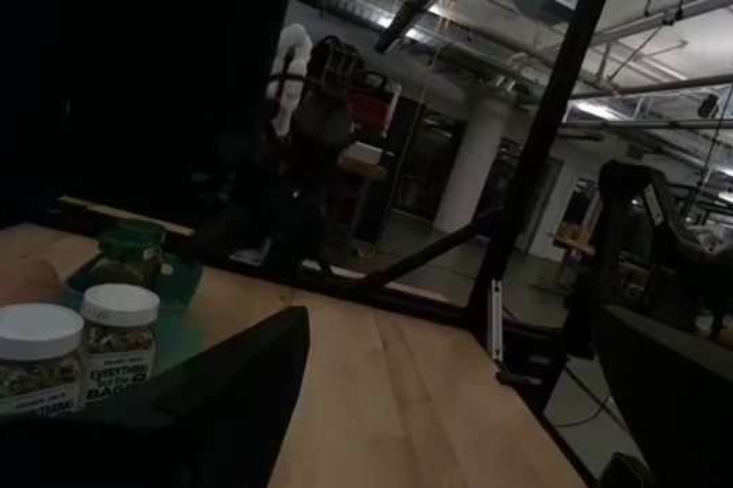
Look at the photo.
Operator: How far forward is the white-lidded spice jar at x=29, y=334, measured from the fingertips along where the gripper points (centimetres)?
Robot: 11 cm along the approach axis.
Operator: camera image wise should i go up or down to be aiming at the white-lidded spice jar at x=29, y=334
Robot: Down, toward the white-lidded spice jar at x=29, y=334.
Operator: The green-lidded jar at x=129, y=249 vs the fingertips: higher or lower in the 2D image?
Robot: In the 2D image, the green-lidded jar at x=129, y=249 appears higher than the fingertips.
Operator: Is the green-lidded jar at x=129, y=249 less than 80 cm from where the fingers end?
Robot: yes
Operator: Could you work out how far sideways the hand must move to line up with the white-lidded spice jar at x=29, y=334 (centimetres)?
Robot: About 22 cm to the left.
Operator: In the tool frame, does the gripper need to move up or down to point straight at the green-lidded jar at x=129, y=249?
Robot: It's down.
